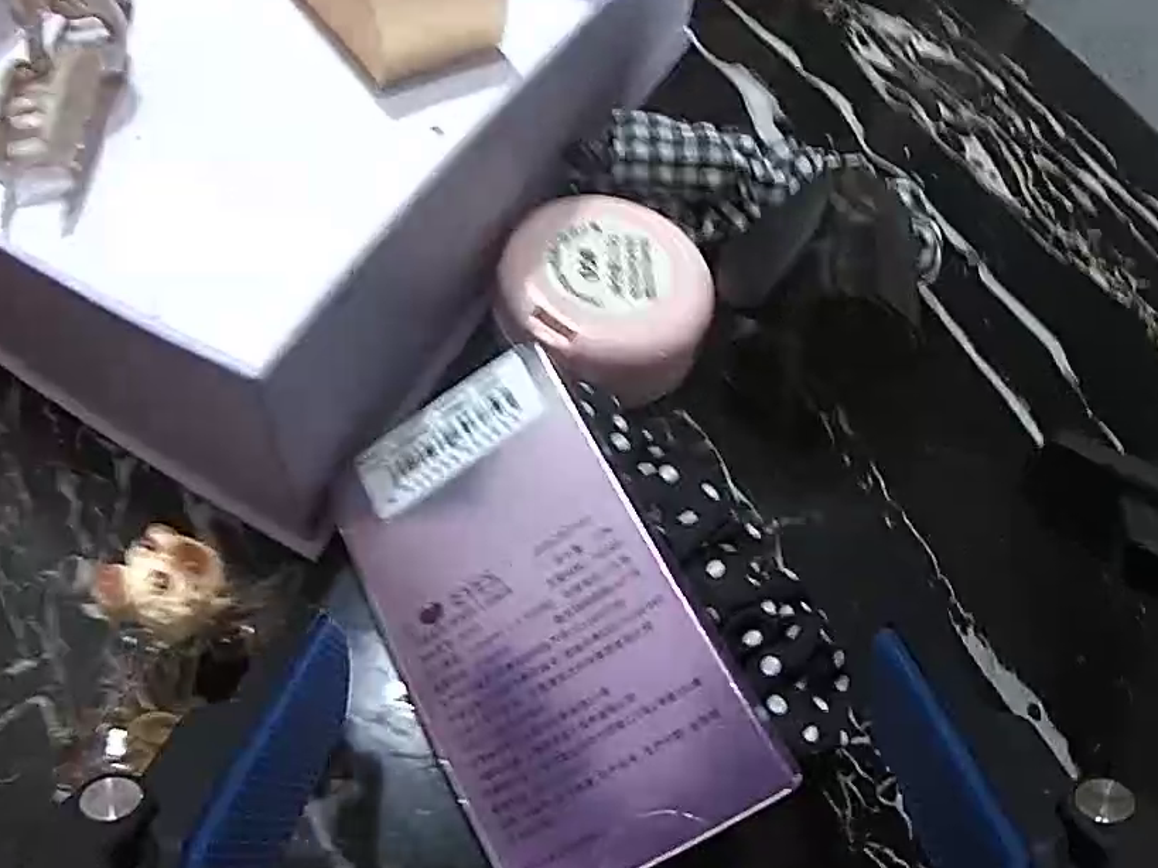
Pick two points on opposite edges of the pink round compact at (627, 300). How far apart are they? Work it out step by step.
True size: about 4.8 cm
Opposite edges: (508, 241), (701, 338)
Size in the image = sqrt((701 - 508)^2 + (338 - 241)^2) = 216 px
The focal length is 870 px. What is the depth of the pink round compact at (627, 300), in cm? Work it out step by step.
Distance from the camera = focal length * true size / size in the image = 870 * 4.8 / 216 = 19.3 cm
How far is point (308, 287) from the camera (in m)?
0.202
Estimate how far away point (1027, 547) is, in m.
0.194
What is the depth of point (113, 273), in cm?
19.5
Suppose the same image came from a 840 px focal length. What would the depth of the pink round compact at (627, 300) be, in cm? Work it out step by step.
Distance from the camera = focal length * true size / size in the image = 840 * 4.8 / 216 = 18.7 cm
